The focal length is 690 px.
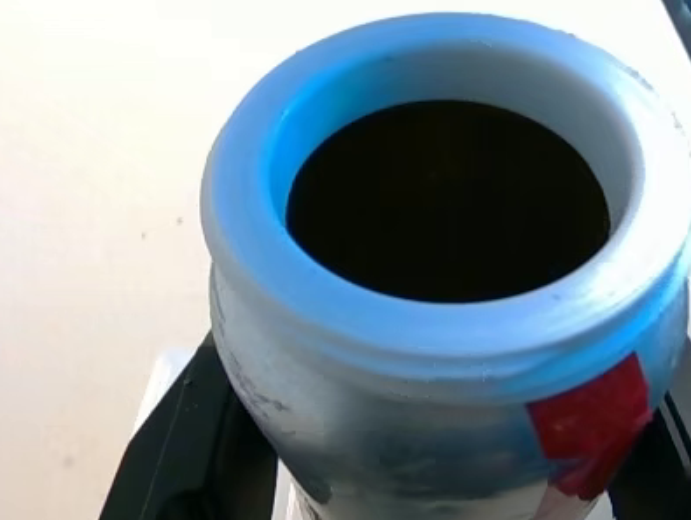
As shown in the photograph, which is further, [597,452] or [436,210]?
[436,210]

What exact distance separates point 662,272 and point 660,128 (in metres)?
0.020

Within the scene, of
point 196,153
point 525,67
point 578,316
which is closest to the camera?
point 578,316

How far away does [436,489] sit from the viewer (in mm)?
70

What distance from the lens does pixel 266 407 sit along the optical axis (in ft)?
0.247

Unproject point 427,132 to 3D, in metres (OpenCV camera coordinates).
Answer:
(0.011, -0.017, 0.093)

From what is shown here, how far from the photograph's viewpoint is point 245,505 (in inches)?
3.54

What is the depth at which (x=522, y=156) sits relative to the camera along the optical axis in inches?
3.59

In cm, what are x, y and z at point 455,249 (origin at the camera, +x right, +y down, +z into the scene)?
(1.7, -0.2, 10.5)

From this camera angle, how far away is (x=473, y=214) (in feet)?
0.329

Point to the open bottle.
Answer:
(448,309)

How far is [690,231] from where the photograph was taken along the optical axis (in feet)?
0.219

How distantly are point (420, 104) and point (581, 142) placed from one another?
2.1 cm

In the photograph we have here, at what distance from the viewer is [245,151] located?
0.077m

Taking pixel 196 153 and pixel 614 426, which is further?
pixel 196 153

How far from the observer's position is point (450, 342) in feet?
0.198

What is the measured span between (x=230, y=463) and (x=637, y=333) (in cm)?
5.0

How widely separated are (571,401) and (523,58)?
42 mm
